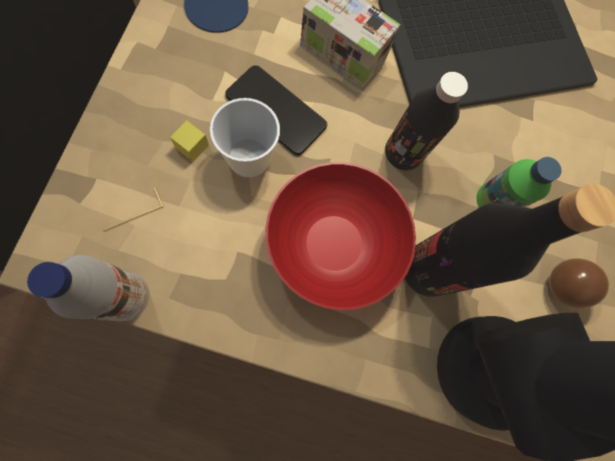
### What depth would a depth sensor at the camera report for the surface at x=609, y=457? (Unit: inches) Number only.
20.6

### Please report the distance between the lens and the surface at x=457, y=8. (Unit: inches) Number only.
25.9

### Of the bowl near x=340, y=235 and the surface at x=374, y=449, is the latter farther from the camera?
Yep

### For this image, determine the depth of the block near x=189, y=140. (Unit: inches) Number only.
21.4

